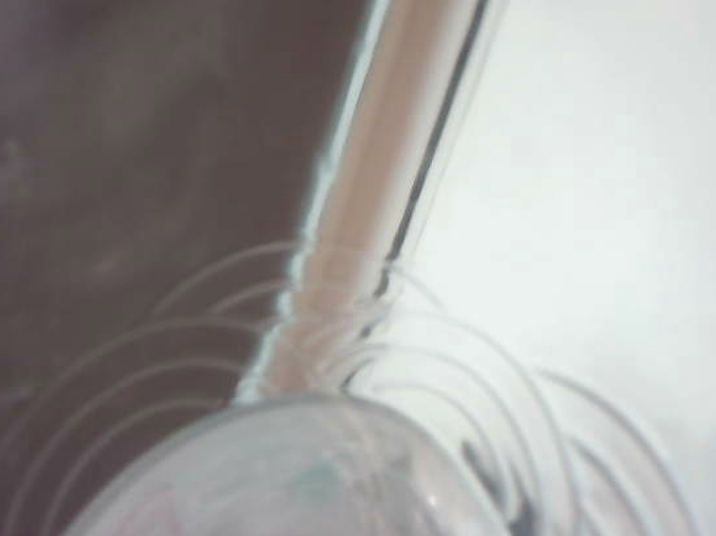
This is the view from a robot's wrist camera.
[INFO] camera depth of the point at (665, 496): 0.174 m
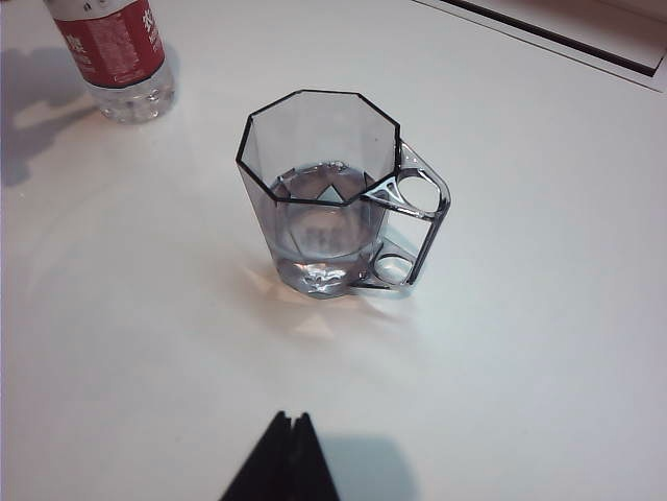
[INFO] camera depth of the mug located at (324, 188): 0.273 m
